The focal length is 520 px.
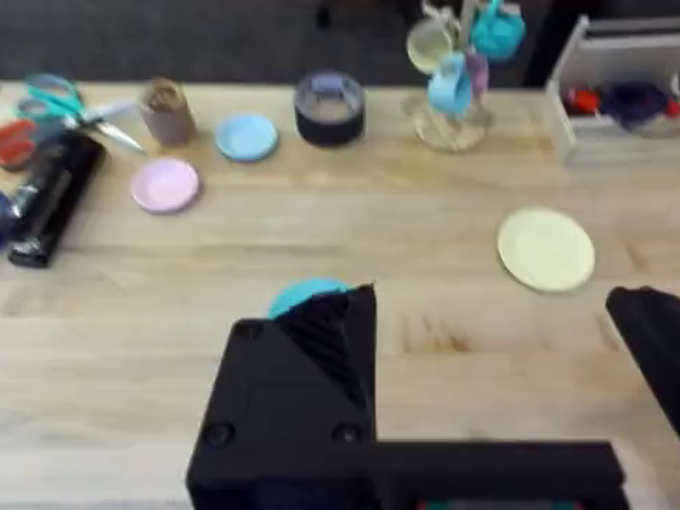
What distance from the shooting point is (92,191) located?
66.8 cm

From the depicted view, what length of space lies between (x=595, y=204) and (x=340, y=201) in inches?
12.89

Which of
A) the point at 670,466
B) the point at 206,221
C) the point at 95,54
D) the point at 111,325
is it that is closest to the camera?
the point at 670,466

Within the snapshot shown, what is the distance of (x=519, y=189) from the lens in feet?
2.157

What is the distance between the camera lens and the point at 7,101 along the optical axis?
751mm

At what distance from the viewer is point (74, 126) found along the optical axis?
70.8 cm

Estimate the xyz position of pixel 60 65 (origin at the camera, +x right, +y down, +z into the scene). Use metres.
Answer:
(-1.022, -0.693, 1.977)

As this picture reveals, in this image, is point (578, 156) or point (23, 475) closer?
point (23, 475)

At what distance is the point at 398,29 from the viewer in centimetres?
198.9

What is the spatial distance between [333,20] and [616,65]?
1618 millimetres

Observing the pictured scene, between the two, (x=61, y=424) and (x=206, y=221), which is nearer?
(x=61, y=424)

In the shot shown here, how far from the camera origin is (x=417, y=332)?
1.842 feet

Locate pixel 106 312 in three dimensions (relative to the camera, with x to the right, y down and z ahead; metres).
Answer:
(-0.254, 0.063, 0.584)

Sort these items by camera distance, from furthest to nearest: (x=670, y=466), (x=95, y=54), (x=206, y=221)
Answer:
(x=95, y=54) → (x=206, y=221) → (x=670, y=466)

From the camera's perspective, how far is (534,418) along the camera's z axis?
0.512 metres

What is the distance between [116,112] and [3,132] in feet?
0.458

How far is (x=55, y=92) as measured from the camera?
0.750m

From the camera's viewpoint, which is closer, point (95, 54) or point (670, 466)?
point (670, 466)

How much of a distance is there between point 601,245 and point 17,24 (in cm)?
232.4

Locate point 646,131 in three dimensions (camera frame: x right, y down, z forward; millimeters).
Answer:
(410, -166, 665)

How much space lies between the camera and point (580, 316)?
0.565 meters

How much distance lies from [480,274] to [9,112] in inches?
26.34

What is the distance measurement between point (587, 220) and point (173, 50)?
182.0cm
